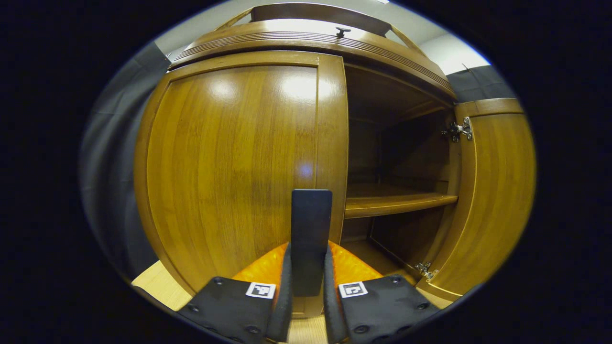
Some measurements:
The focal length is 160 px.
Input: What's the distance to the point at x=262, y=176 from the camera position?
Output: The camera is 5.7 inches from the point at x=262, y=176.
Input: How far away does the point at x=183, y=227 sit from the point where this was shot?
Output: Looks like 5.2 inches.
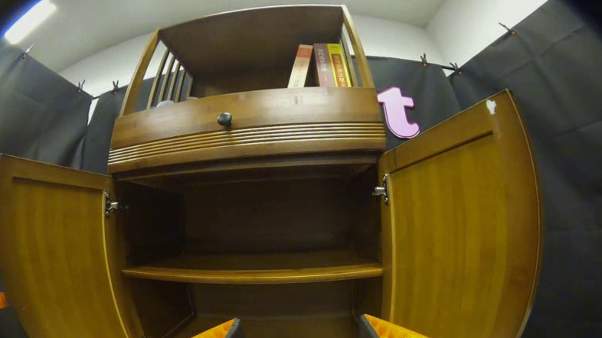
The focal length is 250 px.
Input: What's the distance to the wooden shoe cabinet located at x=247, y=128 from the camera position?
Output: The camera is 17.4 inches from the wooden shoe cabinet located at x=247, y=128.
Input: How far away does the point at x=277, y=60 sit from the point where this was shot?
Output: Looks like 36.0 inches.
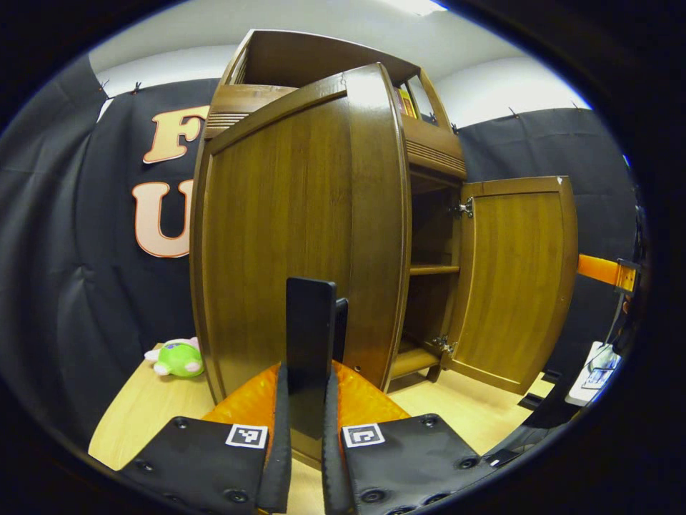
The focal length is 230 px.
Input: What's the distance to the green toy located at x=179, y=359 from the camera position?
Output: The camera is 17.6 inches from the green toy located at x=179, y=359.
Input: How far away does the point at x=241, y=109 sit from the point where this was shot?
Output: Looks like 11.1 inches.
